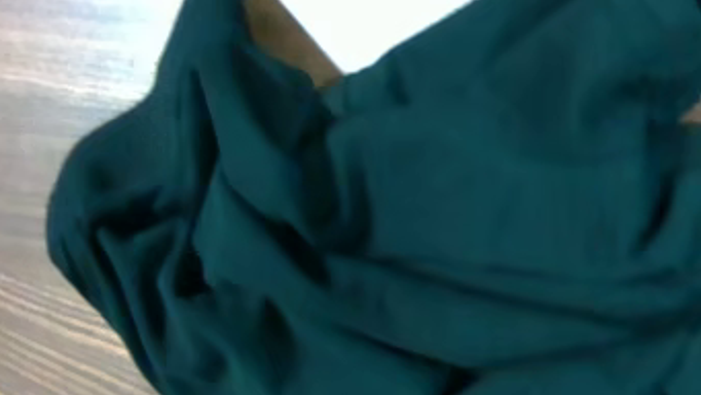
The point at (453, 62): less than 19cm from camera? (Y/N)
N
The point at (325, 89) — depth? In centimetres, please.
34.0
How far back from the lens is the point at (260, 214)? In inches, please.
11.9
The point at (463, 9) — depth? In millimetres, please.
303
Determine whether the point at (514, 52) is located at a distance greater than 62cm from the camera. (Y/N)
N
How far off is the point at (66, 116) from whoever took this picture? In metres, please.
0.443
